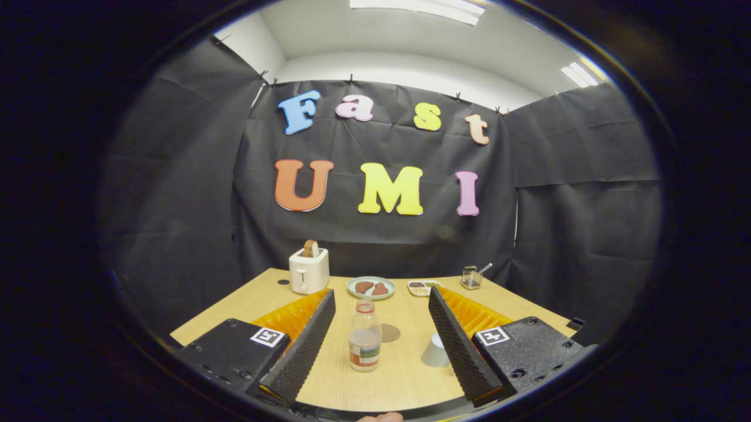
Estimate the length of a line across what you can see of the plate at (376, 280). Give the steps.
Actual span ≈ 19.7 cm
Edges: (347, 288), (395, 288)
Span in the image = 395 − 347 = 48 px
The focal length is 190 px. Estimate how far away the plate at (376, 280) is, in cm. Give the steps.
Depth = focal length × actual span ÷ span in the image = 190 × 19.7 ÷ 48 = 78.0 cm
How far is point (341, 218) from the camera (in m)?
0.944
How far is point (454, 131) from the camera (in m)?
1.063
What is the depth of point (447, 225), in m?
1.032
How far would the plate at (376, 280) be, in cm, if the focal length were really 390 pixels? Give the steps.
Depth = focal length × actual span ÷ span in the image = 390 × 19.7 ÷ 48 = 160.1 cm
